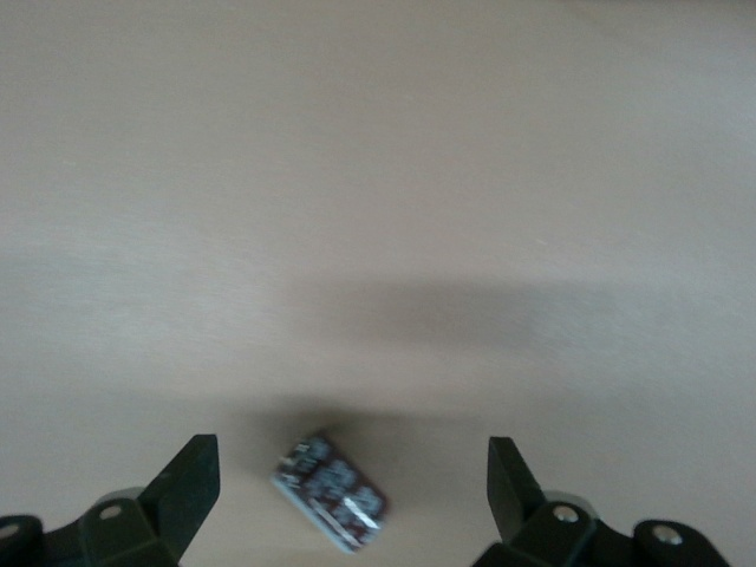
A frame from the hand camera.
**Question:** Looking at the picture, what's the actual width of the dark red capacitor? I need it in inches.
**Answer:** 1.1 inches

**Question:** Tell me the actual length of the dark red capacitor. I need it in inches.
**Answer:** 2.0 inches

